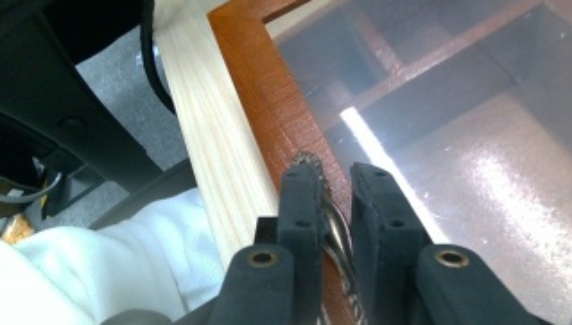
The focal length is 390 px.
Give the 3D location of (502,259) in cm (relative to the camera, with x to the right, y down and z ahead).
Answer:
(9.0, 4.0, 15.8)

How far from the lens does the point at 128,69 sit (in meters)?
1.794

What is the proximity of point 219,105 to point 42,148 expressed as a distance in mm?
1458

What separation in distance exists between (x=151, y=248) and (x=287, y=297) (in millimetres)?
303

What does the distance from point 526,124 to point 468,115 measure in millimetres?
26

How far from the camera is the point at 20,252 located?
0.307 meters

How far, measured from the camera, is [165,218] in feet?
1.158

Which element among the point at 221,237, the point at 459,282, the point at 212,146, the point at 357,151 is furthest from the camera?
the point at 212,146

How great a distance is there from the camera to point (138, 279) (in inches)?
12.25

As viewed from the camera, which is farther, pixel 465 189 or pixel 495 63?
pixel 495 63

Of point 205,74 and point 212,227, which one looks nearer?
point 212,227

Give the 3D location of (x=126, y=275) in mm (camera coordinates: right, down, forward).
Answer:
(-125, 89, 307)

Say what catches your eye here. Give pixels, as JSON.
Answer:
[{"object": "glass lid", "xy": [494, 110]}]

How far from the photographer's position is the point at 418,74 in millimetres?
211

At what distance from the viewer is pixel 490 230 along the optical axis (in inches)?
6.51

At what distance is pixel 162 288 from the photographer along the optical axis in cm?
31.6

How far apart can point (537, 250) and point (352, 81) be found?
0.400 feet

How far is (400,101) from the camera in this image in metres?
0.207
